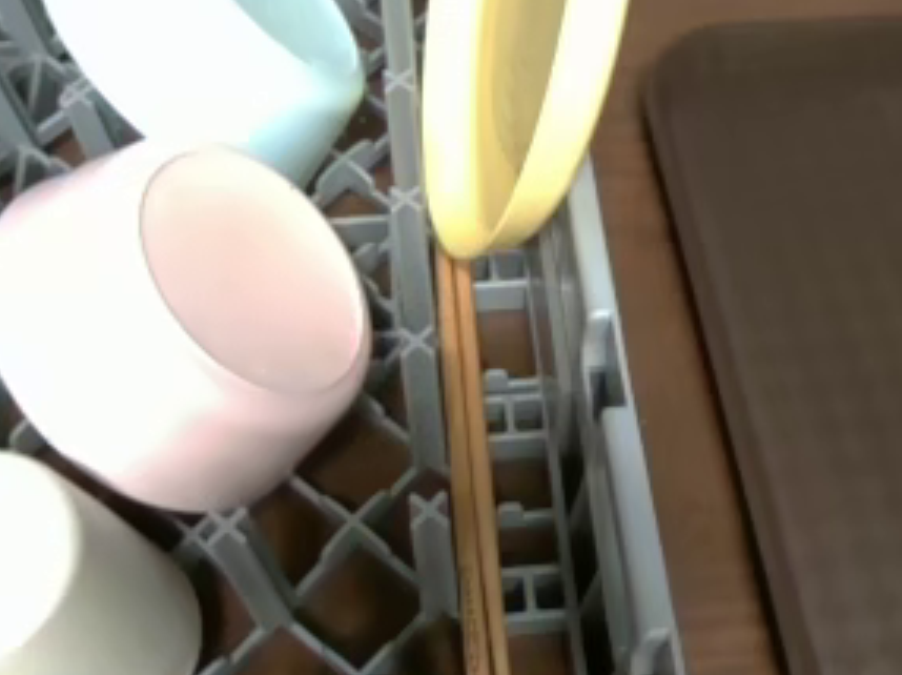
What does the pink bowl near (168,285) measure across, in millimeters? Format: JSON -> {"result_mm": 106}
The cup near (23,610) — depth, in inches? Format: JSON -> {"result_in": 9.5}
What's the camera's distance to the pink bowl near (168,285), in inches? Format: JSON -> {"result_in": 10.9}
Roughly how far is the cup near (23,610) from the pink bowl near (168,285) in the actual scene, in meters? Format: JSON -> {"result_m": 0.091}
